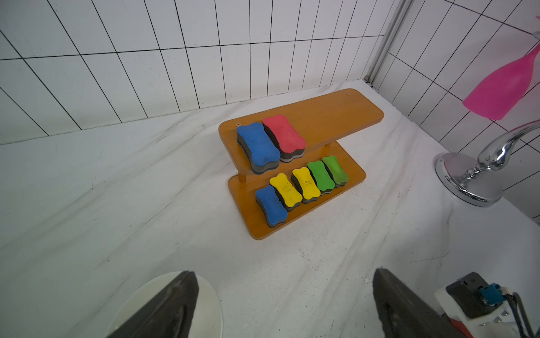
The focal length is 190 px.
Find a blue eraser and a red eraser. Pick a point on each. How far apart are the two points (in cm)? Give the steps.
Blue eraser: pixel (276, 214), depth ≈ 33.2 cm
Red eraser: pixel (289, 142), depth ≈ 24.8 cm
Offset in the image plane ≈ 10.8 cm
Depth offset = 33.2 − 24.8 = 8.4 cm
Straight-line distance = √(offset in the image plane² + depth offset²) = √(10.8² + 8.4²) = 13.7 cm
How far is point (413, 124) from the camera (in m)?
0.608
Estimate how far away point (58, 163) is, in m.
0.366
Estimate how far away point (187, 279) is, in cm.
8.8
